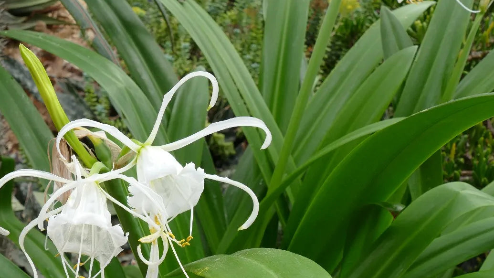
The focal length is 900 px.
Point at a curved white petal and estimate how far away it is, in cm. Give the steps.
Location: (219, 128)
Endpoints: (157, 146), (266, 125)
Span in the image = √((266 − 157)² + (146 − 125)²) = 111 px
Actual span ≈ 6.3 cm
Distance from the camera = focal length × actual span / span in the image = 900 × 6.3 / 111 = 51.1 cm
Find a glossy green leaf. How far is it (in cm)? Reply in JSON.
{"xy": [386, 169], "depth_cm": 65.3}
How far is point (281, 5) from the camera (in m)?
0.851
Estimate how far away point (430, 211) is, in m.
0.663
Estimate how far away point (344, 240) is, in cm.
73.1
